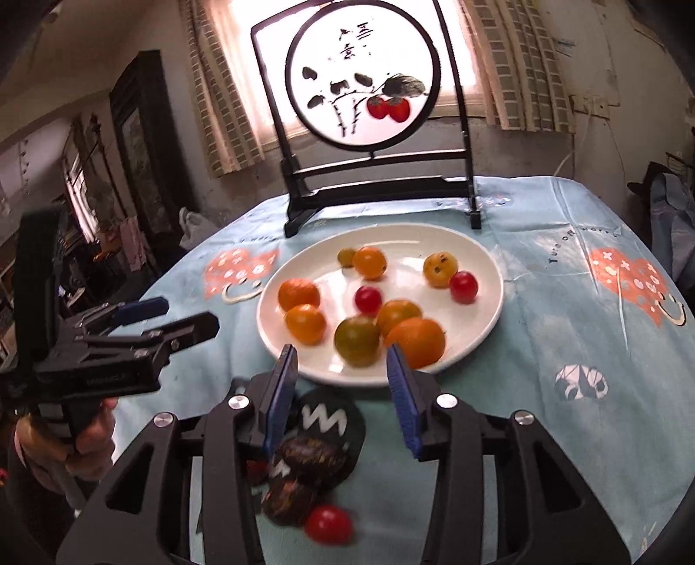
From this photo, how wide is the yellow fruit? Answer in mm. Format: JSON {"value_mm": 38}
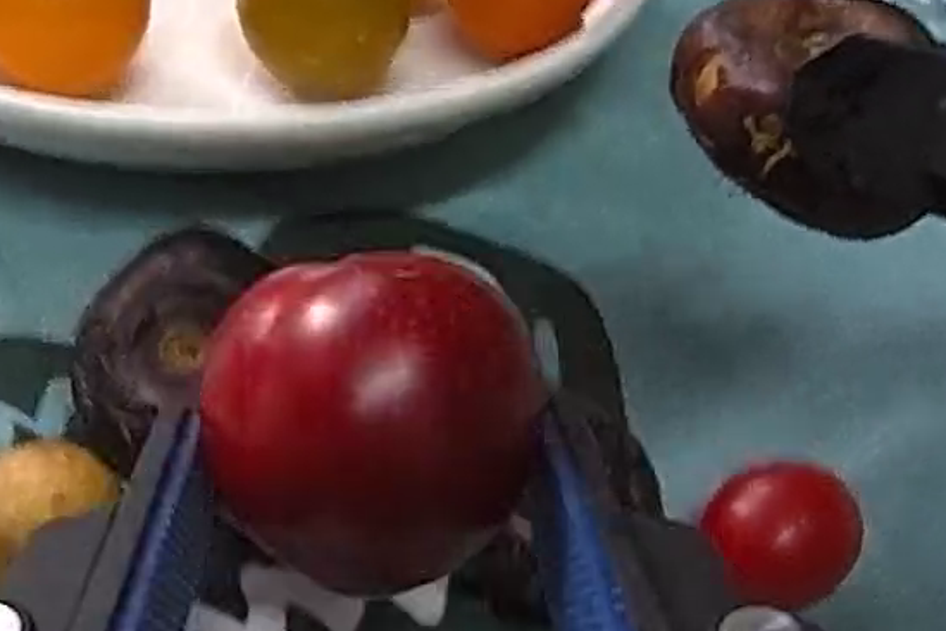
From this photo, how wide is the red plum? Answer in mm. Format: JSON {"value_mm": 37}
